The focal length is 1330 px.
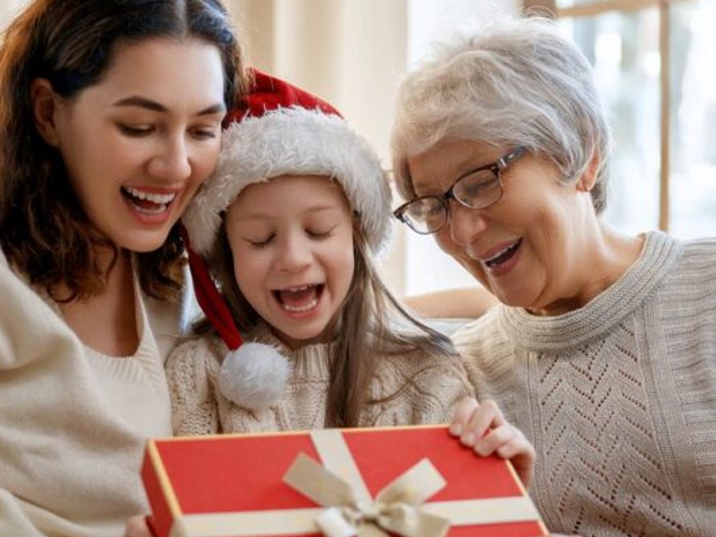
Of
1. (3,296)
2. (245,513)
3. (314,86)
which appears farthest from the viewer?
(314,86)

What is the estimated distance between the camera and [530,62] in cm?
174

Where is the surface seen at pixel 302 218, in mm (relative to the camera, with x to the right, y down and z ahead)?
(-72, -64, 1712)

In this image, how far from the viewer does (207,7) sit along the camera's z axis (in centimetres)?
164

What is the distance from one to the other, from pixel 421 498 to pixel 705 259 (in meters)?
0.68

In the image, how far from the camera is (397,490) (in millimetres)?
1237

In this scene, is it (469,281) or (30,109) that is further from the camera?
(469,281)

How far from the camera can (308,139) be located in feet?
5.61

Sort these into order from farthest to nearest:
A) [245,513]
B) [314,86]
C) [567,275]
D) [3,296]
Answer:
[314,86], [567,275], [3,296], [245,513]

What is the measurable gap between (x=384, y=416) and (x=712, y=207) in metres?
2.06

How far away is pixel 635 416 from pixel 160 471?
2.32 ft

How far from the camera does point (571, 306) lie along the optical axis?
1.82 meters

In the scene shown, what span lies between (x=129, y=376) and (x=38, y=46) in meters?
0.41

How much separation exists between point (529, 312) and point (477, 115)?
31 cm

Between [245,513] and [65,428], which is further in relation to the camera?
[65,428]

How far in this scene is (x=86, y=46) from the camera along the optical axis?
5.03 ft

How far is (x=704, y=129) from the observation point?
3.58 m

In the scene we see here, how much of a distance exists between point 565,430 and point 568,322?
14cm

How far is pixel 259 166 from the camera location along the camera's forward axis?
167 cm

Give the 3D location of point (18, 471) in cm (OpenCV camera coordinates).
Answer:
(-38, 23, 148)

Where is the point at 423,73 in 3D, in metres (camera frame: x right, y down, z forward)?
(0.09, -0.26, 1.78)

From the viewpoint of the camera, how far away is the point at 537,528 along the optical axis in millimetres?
1266

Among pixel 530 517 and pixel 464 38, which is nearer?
pixel 530 517
